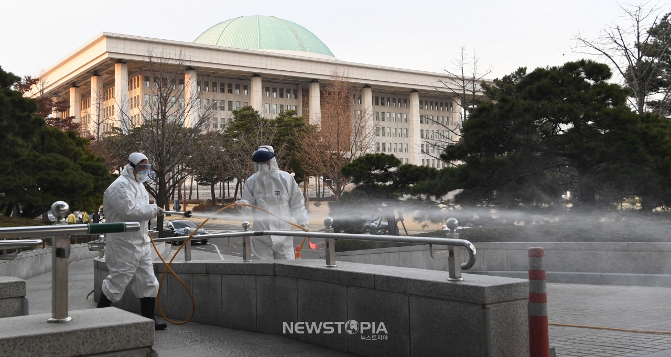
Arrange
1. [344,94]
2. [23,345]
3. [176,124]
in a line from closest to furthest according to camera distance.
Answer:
[23,345] < [176,124] < [344,94]

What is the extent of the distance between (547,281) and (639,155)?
12.0 feet

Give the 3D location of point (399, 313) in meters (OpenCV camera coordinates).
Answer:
(0.46, 0.99, 4.61)

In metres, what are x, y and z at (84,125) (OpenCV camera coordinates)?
(-19.03, -4.05, 47.88)

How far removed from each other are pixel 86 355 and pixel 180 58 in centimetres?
2181

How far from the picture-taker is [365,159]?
18.8 meters

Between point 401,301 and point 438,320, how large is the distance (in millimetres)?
413

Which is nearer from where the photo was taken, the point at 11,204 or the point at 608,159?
the point at 608,159

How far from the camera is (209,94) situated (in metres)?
79.1

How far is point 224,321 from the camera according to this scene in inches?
266

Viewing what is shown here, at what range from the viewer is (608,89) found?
14.3 metres

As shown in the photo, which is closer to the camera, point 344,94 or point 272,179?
point 272,179

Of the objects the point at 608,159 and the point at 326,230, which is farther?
the point at 608,159

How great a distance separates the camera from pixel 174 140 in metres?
19.2

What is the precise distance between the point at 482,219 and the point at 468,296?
12.1 meters

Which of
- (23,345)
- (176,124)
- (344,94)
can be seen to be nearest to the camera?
(23,345)

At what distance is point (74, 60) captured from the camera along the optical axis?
79375 mm

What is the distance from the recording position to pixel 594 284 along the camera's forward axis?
11.5 meters

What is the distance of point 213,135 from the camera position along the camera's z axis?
30.0 meters

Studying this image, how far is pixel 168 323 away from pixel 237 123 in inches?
1932

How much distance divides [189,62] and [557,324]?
70.2 metres

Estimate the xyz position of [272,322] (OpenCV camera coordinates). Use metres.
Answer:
(-0.60, 1.39, 6.09)

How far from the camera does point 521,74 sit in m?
24.5
